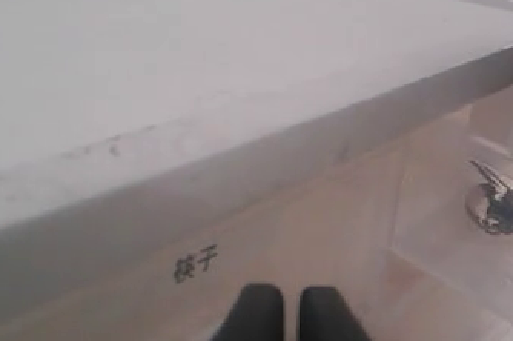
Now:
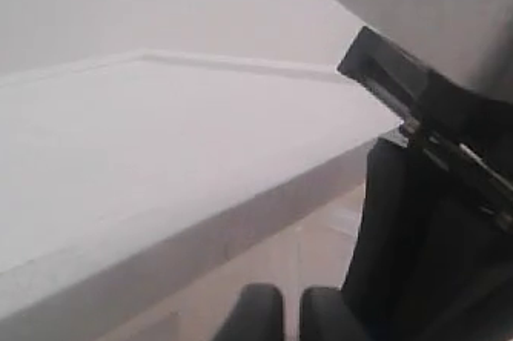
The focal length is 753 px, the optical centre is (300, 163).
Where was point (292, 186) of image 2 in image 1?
[419, 90]
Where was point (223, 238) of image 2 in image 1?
[347, 135]
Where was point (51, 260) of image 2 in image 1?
[171, 130]
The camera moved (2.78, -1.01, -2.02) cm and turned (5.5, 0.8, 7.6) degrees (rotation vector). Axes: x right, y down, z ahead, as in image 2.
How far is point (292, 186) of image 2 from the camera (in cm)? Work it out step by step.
Same point in image 1: (419, 90)
Lens distortion: small
Corrected for the turn = (419, 90) rotated by (-5.5, -0.8, -7.6) degrees = (402, 148)
Disparity in x = 402 - 292 = 110 px
Pixels from centre = 402 - 300 = 102 px
Depth = (focal length × move right - pixels from centre × move ahead) / disparity = (753 × 2.78 - 102 × (-2.02)) / 110 = (2093.34 - (-206.04)) / 110 = 2299.38 / 110 = 20.9 cm
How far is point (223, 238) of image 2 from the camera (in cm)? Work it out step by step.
Same point in image 1: (347, 135)
Lens distortion: small
Corrected for the turn = (347, 135) rotated by (-5.5, -0.8, -7.6) degrees = (337, 202)
Disparity in x = 337 - 223 = 114 px
Pixels from centre = 337 - 300 = 37 px
Depth = (focal length × move right - pixels from centre × move ahead) / disparity = (753 × 2.78 - 37 × (-2.02)) / 114 = (2093.34 - (-74.74)) / 114 = 2168.08 / 114 = 19.0 cm
